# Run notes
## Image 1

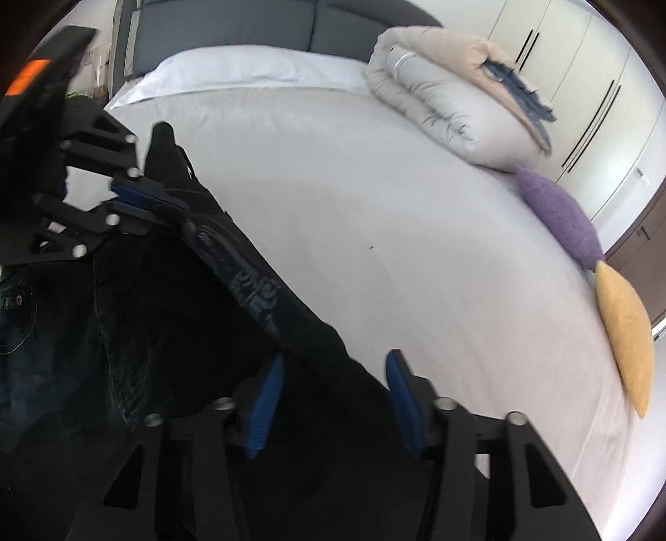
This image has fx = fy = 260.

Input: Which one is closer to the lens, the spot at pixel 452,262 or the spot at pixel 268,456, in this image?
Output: spot at pixel 268,456
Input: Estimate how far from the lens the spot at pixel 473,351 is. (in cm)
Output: 26.4
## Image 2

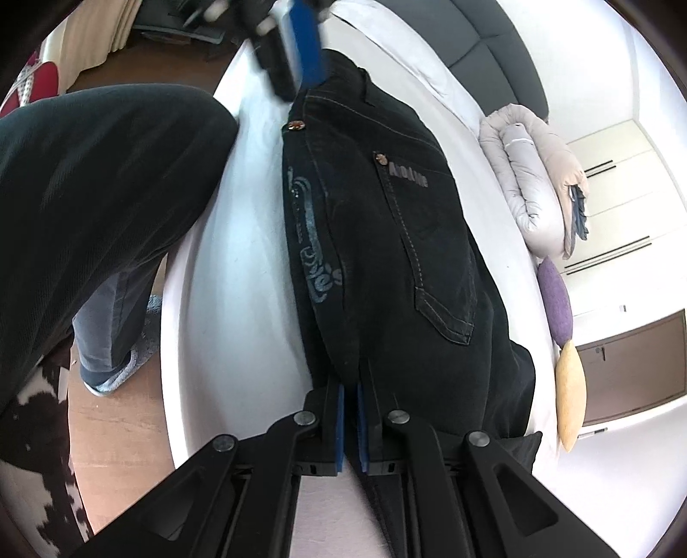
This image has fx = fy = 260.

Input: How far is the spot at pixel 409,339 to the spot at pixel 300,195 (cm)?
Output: 8.4
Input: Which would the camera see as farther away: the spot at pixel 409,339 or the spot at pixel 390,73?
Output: spot at pixel 390,73
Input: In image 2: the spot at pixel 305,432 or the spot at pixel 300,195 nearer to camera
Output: spot at pixel 305,432
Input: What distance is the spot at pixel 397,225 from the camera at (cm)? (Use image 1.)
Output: 35.4
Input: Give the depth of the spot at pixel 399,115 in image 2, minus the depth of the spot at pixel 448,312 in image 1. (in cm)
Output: -12.9
